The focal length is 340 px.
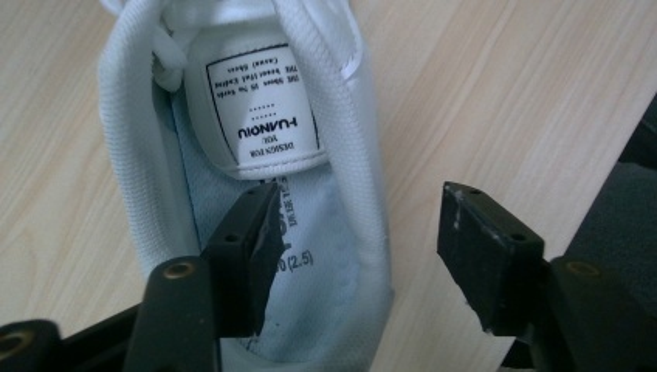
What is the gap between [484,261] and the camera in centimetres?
7.8

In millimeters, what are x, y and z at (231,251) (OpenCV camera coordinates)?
(-20, 14, 71)

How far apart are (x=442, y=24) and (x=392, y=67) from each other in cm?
3.5

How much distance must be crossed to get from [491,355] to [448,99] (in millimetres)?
135

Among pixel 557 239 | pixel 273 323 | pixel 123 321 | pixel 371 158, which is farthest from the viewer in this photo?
pixel 557 239

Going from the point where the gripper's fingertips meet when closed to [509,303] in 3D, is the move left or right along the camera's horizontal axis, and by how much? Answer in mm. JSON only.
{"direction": "right", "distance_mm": 30}

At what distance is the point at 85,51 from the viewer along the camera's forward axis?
0.19m

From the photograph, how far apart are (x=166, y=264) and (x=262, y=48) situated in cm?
8.0

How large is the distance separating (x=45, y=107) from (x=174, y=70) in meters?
0.12

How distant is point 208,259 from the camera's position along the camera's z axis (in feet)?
0.23

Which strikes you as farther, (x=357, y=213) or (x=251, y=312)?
(x=357, y=213)

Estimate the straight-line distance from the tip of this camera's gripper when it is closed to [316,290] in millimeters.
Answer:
46

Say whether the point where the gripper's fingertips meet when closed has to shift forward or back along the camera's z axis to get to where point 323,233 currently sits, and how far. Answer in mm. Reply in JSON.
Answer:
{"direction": "forward", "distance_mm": 27}

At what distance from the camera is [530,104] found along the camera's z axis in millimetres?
175

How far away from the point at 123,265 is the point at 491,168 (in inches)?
8.17

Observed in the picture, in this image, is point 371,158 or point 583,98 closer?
point 371,158

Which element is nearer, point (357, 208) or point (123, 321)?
point (123, 321)

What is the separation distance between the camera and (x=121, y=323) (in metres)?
0.07

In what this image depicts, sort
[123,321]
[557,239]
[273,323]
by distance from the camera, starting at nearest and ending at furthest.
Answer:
[123,321] → [273,323] → [557,239]

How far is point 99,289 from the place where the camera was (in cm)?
18.6

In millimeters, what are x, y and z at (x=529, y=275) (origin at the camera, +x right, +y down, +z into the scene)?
(42, 19, 71)

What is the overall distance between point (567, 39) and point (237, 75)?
0.562 ft

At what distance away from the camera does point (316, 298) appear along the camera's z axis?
139mm

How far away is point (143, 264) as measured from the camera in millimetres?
105

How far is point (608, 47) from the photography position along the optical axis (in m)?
0.17

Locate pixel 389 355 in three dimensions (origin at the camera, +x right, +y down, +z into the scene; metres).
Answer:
(0.032, 0.089, 0.176)

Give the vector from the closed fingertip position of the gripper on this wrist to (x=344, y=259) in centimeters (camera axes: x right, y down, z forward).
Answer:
(-0.3, 2.3, 2.5)
